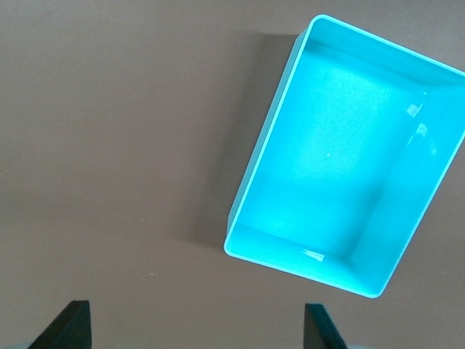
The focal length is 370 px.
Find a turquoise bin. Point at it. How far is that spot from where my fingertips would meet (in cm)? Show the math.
Where the fingertips would meet: at (200, 311), depth ≈ 16.4 cm
Turquoise bin: at (368, 121), depth ≈ 54.8 cm
Forward = object depth - fingertip depth = 54.8 - 16.4 = 38.4 cm
Right of the fingertips ≈ 22.7 cm
Down from the fingertips ≈ -14.7 cm
Straight-line distance = √(forward² + right² + down²) = √(38.4² + 22.7² + (-14.7)²) = 47.0 cm
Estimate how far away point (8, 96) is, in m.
0.520
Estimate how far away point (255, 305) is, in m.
0.629
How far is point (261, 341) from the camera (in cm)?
64.9
